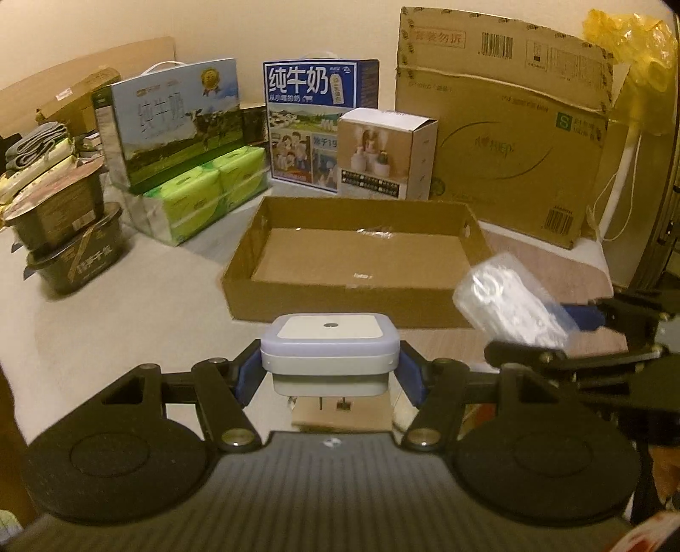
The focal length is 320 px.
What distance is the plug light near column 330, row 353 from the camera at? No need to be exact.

The camera sees the plug light near column 330, row 353 at a depth of 12 centimetres.

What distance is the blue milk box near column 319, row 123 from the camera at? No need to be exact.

The camera sees the blue milk box near column 319, row 123 at a depth of 57 centimetres.

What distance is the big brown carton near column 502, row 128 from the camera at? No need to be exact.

The camera sees the big brown carton near column 502, row 128 at a depth of 44 centimetres.

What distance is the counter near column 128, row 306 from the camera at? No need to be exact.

The camera sees the counter near column 128, row 306 at a depth of 38 centimetres.

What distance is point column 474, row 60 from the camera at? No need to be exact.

The camera sees point column 474, row 60 at a depth of 41 centimetres.

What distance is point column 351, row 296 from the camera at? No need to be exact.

The camera sees point column 351, row 296 at a depth of 33 centimetres.

